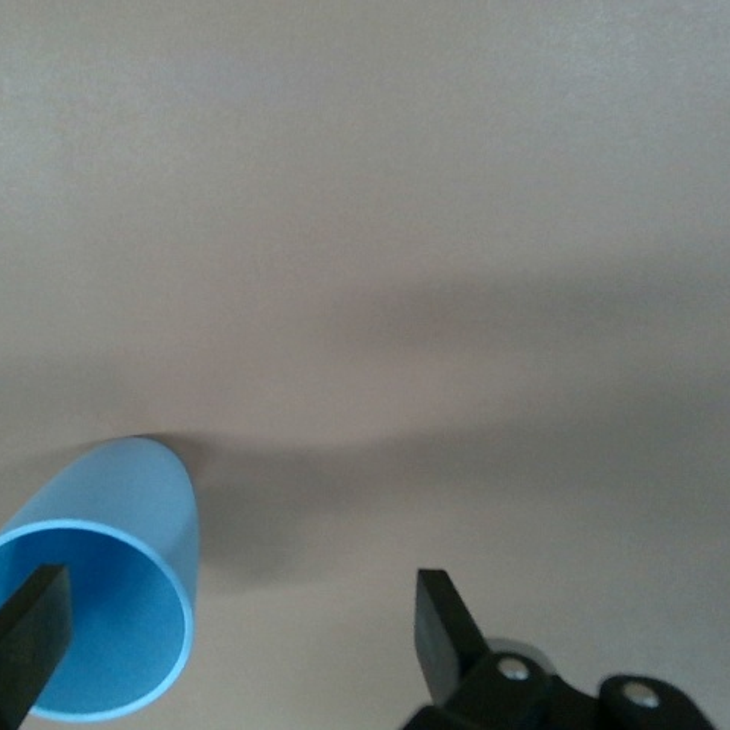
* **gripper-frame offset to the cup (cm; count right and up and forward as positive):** [-4.6, 0.5, 3.6]
